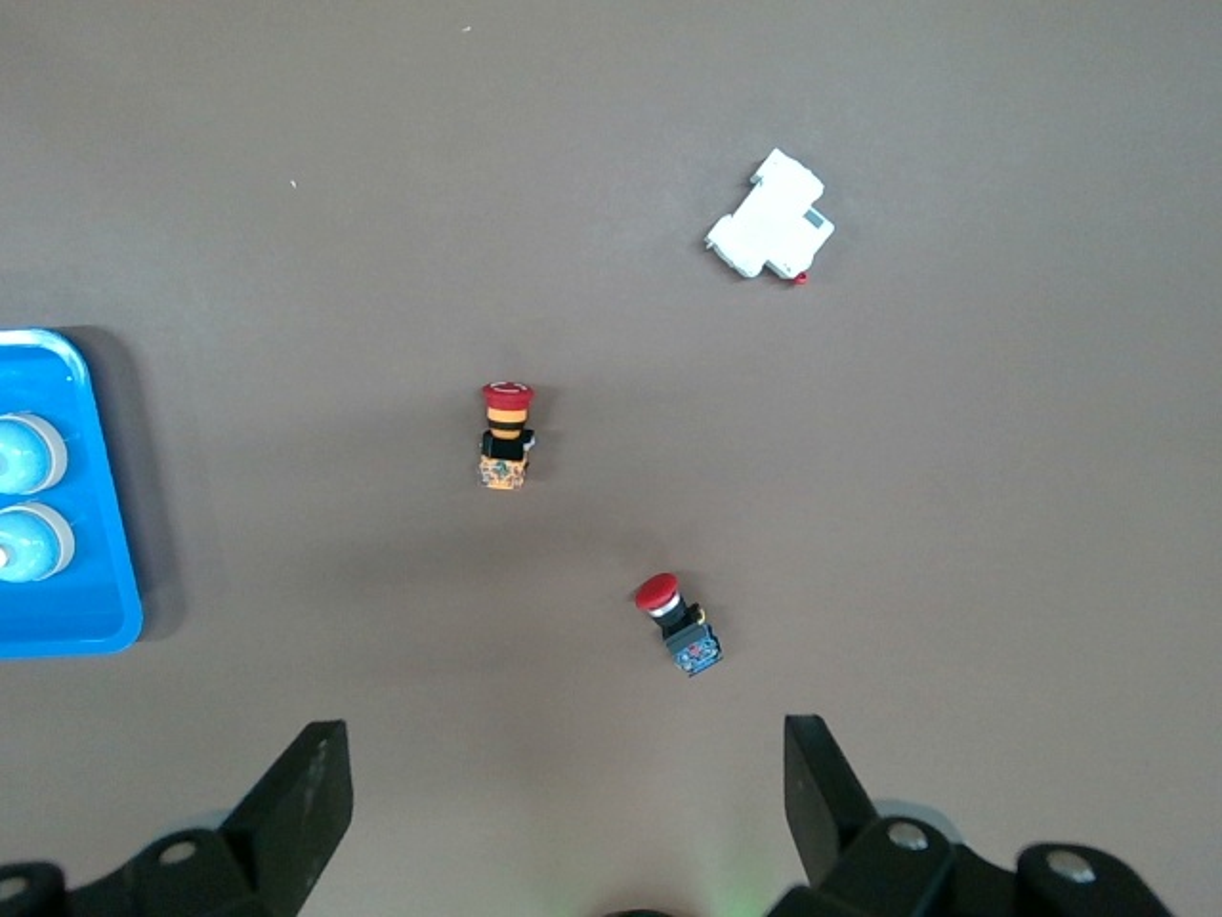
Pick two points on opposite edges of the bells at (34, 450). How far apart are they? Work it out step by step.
Real span ≈ 6.1 cm
Edge pixels: (34, 415), (34, 493)
Span in the image = 493 - 415 = 78 px
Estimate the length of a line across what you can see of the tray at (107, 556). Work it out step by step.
Real span ≈ 25.1 cm
Edge pixels: (71, 344), (71, 654)
Span in the image = 654 - 344 = 310 px
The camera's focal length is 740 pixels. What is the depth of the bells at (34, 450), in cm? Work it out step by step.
Distance from the camera = focal length · real span / span in the image = 740 · 6.1 / 78 = 57.9 cm
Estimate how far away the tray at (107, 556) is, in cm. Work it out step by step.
Distance from the camera = focal length · real span / span in the image = 740 · 25.1 / 310 = 59.9 cm
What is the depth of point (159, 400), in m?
0.58
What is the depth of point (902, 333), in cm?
54.9
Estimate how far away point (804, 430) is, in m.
0.57
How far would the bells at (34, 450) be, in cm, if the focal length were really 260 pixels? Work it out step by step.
Distance from the camera = focal length · real span / span in the image = 260 · 6.1 / 78 = 20.3 cm
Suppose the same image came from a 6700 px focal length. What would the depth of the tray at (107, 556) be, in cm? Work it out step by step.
Distance from the camera = focal length · real span / span in the image = 6700 · 25.1 / 310 = 542.5 cm
